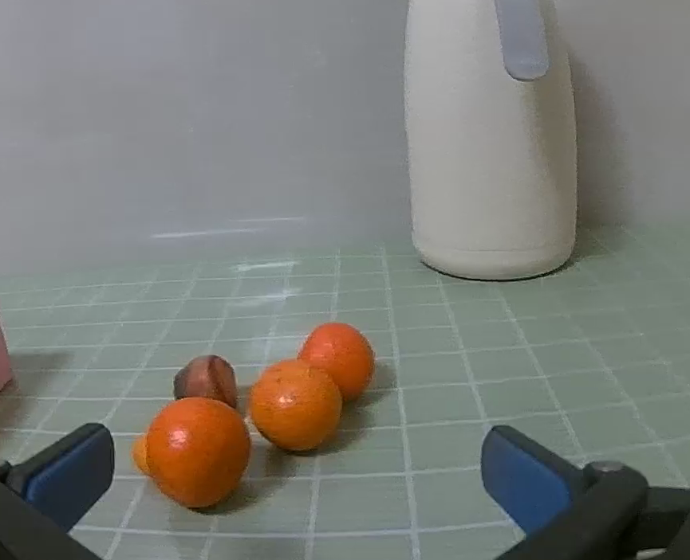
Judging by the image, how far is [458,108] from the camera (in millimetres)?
379

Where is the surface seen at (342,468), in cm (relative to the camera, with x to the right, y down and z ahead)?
(0.0, 7.7, 23.6)

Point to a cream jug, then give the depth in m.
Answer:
(490, 101), 0.368 m

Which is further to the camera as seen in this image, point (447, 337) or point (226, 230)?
point (226, 230)

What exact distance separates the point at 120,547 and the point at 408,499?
110 mm

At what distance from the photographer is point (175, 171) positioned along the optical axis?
0.532 m

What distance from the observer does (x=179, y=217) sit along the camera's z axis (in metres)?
0.546

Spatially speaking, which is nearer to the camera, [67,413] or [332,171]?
[67,413]

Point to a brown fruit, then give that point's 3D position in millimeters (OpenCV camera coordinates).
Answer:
(205, 377), at (-63, 45, 263)

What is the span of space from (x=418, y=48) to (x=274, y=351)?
0.751ft

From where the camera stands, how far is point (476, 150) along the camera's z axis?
15.08 inches

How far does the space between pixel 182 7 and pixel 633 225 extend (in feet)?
1.515

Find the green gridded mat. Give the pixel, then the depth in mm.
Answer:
(674, 388), 261 mm

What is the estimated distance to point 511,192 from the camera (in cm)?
38.7

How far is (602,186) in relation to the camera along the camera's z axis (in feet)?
1.678

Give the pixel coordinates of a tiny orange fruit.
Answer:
[141, 453]

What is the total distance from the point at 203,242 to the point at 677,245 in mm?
431

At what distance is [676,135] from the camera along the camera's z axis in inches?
19.29

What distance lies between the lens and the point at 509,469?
116 mm

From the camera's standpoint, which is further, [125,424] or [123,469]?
[125,424]

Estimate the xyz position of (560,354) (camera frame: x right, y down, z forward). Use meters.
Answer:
(0.118, 0.040, 0.309)
